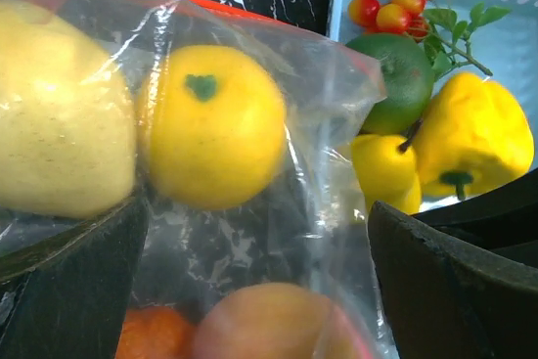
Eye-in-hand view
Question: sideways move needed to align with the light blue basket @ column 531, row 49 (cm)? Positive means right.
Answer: 24.0

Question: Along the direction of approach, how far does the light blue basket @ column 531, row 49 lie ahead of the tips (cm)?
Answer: 21.0

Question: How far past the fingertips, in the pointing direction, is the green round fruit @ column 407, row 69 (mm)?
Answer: 135

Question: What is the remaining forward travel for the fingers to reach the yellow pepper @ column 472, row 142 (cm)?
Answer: 9.0

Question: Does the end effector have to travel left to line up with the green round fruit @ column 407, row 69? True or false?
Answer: False.

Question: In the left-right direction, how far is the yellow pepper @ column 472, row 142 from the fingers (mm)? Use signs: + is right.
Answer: 141

